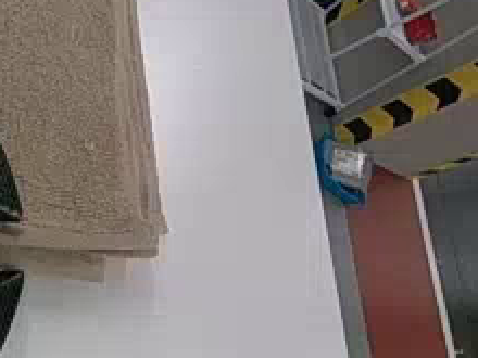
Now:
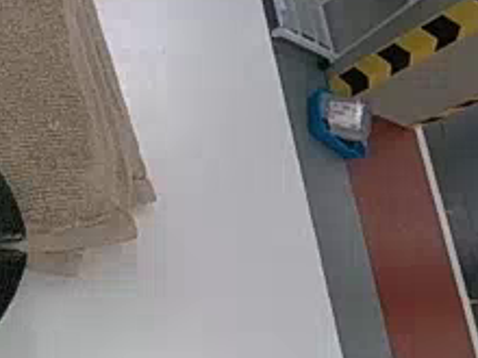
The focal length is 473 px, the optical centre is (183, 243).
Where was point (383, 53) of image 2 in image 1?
[387, 107]
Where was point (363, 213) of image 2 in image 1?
[359, 258]
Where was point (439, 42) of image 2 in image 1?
[441, 102]
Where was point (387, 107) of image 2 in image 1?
[388, 157]
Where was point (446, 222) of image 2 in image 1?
[437, 272]
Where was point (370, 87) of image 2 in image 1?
[372, 138]
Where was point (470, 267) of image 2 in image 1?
[457, 318]
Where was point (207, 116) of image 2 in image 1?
[256, 182]
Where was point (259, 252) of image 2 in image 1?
[293, 306]
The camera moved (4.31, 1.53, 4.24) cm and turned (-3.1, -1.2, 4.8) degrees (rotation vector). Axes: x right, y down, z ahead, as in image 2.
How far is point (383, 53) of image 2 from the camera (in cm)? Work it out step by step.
Match in image 1: (387, 107)
Lens distortion: small
With the camera's turn undone = (387, 107) rotated by (3.1, 1.2, -4.8) degrees = (389, 60)
Parallax in y = 60 − 53 = 7 px, too small to triangulate
Estimated depth ≈ 195.7 cm
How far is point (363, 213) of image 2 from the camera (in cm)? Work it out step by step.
Match in image 1: (359, 258)
Lens distortion: small
With the camera's turn undone = (359, 258) rotated by (3.1, 1.2, -4.8) degrees = (370, 217)
Parallax in x = 370 − 363 = 7 px, too small to triangulate
Estimated depth ≈ 206.1 cm
